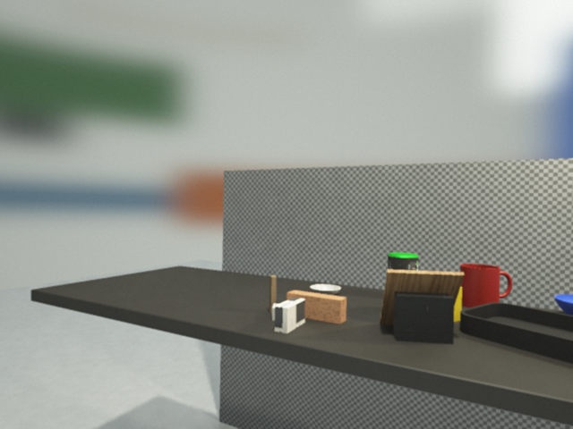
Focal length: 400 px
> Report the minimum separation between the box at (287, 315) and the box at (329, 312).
~0.03 m
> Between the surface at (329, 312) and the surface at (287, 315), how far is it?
~0.11 m
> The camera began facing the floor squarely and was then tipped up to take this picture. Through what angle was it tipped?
~89 degrees
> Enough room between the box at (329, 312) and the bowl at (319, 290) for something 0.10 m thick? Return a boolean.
True
